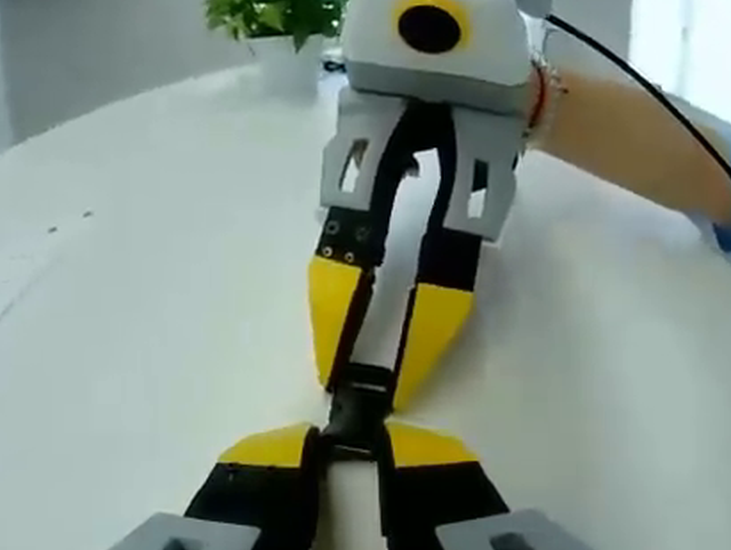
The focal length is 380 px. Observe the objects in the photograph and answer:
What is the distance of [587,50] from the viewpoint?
1672 millimetres

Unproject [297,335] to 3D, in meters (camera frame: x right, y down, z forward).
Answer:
(-0.030, 0.027, 0.164)

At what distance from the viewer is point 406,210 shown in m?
0.27

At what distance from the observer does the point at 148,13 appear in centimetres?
138.7

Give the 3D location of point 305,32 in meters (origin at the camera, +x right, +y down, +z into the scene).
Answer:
(-0.108, -0.457, 0.601)

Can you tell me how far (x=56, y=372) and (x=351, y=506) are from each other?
142 mm

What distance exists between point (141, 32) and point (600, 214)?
7.175ft

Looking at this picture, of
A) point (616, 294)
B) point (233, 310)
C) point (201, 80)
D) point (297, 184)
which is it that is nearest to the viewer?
point (233, 310)

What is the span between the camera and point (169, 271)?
0.20 metres

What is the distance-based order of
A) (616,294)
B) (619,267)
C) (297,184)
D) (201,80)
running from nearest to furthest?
1. (616,294)
2. (619,267)
3. (297,184)
4. (201,80)

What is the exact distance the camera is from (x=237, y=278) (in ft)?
0.64

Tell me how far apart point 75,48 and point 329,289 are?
86.41 inches

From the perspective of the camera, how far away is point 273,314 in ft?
0.57

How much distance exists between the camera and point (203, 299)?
0.18 metres

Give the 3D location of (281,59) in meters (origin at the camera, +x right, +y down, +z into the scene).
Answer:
(-0.165, -0.437, 0.664)

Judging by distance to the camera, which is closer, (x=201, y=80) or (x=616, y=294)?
(x=616, y=294)

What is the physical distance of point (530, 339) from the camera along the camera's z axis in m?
0.17

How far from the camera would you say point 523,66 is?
0.11 m

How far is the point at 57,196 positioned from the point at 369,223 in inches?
13.53

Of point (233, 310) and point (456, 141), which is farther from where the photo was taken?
point (233, 310)

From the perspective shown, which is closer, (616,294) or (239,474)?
(239,474)

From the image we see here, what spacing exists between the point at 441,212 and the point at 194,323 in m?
0.12

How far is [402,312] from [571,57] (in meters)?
2.34
